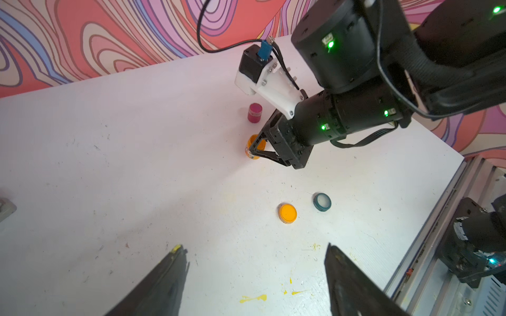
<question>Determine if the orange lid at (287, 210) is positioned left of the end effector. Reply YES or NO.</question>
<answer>NO</answer>
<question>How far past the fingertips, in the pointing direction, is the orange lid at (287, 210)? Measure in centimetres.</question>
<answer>Roughly 19.2 centimetres</answer>
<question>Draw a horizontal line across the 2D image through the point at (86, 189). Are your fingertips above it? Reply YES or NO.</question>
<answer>NO</answer>
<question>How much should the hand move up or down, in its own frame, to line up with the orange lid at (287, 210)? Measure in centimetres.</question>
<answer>Down: 15.0 centimetres</answer>
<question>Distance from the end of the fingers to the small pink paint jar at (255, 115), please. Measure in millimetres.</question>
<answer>Roughly 366 millimetres</answer>
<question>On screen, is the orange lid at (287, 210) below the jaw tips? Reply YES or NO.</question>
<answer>NO</answer>
